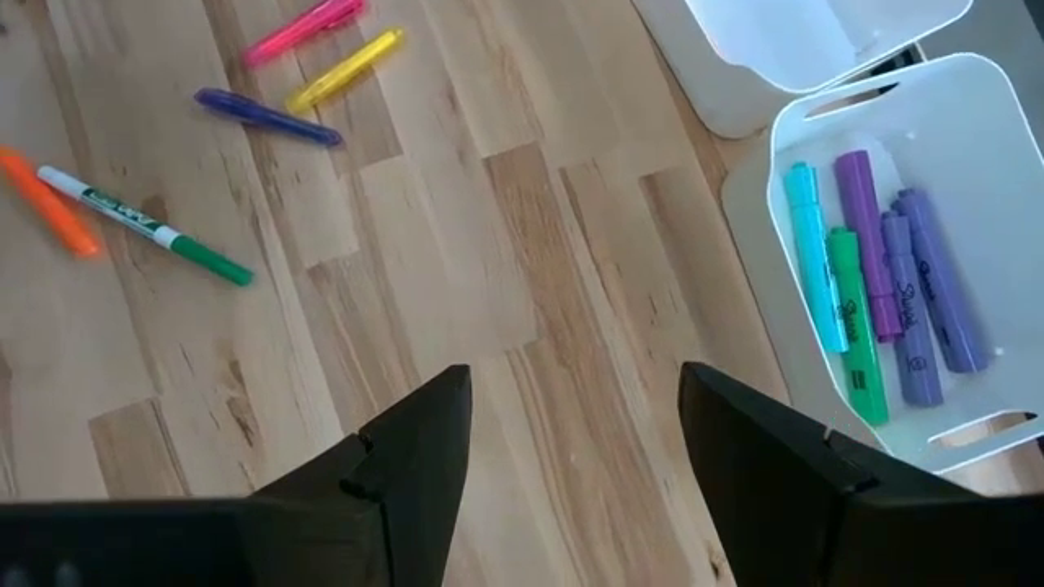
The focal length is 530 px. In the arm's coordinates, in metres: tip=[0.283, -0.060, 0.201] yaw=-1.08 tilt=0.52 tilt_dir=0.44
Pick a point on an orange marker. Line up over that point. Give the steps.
Orange marker: at (67, 225)
Where the gripper would land: (537, 380)
Gap right in the image: about -0.273 m
Gap up in the image: about 0.086 m
Image right, in the arm's axes = (cos(yaw), sin(yaw)) = (cos(-1.08), sin(-1.08)) = (0.471, -0.882)
Image up, in the arm's axes = (-sin(yaw), cos(yaw)) = (0.882, 0.471)
Move = gap right * image right + gap up * image up = -0.273 * (0.471, -0.882) + 0.086 * (0.882, 0.471) = (-0.053, 0.281) m
Goal = tip + move = (0.283, -0.060) + (-0.053, 0.281) = (0.230, 0.221) m
Distance to move = sqrt((-0.053)^2 + 0.281^2) = 0.286 m
Lined up before the move (within 0.02 m)? 0.286 >= 0.02, so no
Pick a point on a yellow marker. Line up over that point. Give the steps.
Yellow marker: at (349, 67)
Where the gripper would land: (537, 380)
Gap right in the image: about -0.117 m
Gap up in the image: about 0.190 m
Image right, in the arm's axes = (cos(yaw), sin(yaw)) = (cos(-1.08), sin(-1.08)) = (0.471, -0.882)
Image up, in the arm's axes = (-sin(yaw), cos(yaw)) = (0.882, 0.471)
Move = gap right * image right + gap up * image up = -0.117 * (0.471, -0.882) + 0.190 * (0.882, 0.471) = (0.112, 0.193) m
Goal = tip + move = (0.283, -0.060) + (0.112, 0.193) = (0.395, 0.133) m
Distance to move = sqrt(0.112^2 + 0.193^2) = 0.223 m
Lined up before the move (within 0.02 m)? 0.223 >= 0.02, so no
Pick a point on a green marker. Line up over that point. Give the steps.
Green marker: at (59, 180)
Where the gripper would land: (537, 380)
Gap right in the image: about -0.281 m
Gap up in the image: about 0.113 m
Image right, in the arm's axes = (cos(yaw), sin(yaw)) = (cos(-1.08), sin(-1.08)) = (0.471, -0.882)
Image up, in the arm's axes = (-sin(yaw), cos(yaw)) = (0.882, 0.471)
Move = gap right * image right + gap up * image up = -0.281 * (0.471, -0.882) + 0.113 * (0.882, 0.471) = (-0.033, 0.301) m
Goal = tip + move = (0.283, -0.060) + (-0.033, 0.301) = (0.250, 0.241) m
Distance to move = sqrt((-0.033)^2 + 0.301^2) = 0.303 m
Lined up before the move (within 0.02 m)? 0.303 >= 0.02, so no
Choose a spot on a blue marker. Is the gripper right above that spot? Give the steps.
Blue marker: at (803, 185)
Where the gripper would land: (537, 380)
Gap right in the image: about 0.164 m
Gap up in the image: about 0.120 m
Image right, in the arm's axes = (cos(yaw), sin(yaw)) = (cos(-1.08), sin(-1.08)) = (0.471, -0.882)
Image up, in the arm's axes = (-sin(yaw), cos(yaw)) = (0.882, 0.471)
Move = gap right * image right + gap up * image up = 0.164 * (0.471, -0.882) + 0.120 * (0.882, 0.471) = (0.183, -0.088) m
Goal = tip + move = (0.283, -0.060) + (0.183, -0.088) = (0.466, -0.148) m
Distance to move = sqrt(0.183^2 + (-0.088)^2) = 0.203 m
Lined up (within 0.02 m)? 0.203 >= 0.02, so no
